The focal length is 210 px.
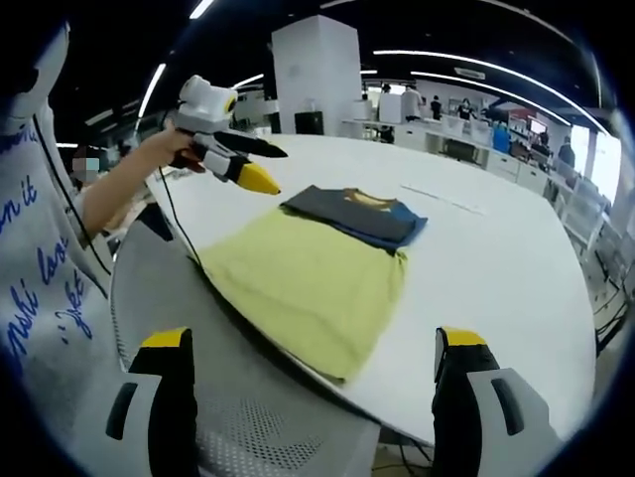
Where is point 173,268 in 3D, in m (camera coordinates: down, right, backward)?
(0.060, -0.283, -0.353)

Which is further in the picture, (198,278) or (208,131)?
(198,278)

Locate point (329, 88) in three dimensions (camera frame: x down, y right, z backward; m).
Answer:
(-2.160, 0.235, -2.463)

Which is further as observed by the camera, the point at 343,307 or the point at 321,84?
the point at 321,84

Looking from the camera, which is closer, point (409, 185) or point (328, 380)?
point (328, 380)

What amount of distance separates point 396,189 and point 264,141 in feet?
1.40

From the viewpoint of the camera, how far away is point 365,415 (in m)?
0.16

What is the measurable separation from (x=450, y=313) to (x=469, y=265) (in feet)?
0.43

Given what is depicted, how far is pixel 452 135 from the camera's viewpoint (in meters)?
1.77

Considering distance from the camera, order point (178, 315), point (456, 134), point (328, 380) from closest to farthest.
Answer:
point (328, 380) → point (178, 315) → point (456, 134)

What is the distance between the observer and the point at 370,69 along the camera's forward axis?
475.1 centimetres

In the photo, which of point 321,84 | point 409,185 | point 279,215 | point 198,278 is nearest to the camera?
point 198,278

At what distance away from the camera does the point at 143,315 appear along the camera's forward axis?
0.854ft

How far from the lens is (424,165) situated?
788 mm

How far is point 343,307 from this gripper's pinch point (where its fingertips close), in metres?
0.16

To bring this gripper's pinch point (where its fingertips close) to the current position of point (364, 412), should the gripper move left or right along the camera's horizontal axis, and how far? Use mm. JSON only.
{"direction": "right", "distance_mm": 45}

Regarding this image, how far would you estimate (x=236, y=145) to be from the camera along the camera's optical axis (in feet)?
1.00

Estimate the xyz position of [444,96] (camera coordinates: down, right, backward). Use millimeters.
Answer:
(-4316, 3993, -4343)

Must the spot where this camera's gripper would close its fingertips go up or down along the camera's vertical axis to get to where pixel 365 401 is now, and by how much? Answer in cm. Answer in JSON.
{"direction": "down", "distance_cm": 12.4}

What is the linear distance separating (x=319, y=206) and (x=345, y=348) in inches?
13.76

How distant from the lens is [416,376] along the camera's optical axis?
0.619 ft

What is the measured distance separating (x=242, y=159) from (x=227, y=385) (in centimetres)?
27.5

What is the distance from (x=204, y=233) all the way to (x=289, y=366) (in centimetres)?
38.2

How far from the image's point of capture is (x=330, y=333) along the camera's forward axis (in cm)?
25.1

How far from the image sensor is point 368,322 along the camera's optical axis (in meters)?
0.26

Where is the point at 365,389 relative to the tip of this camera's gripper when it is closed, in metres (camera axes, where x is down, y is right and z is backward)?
(0.114, 0.047, -0.060)

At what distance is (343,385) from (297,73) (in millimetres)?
3552
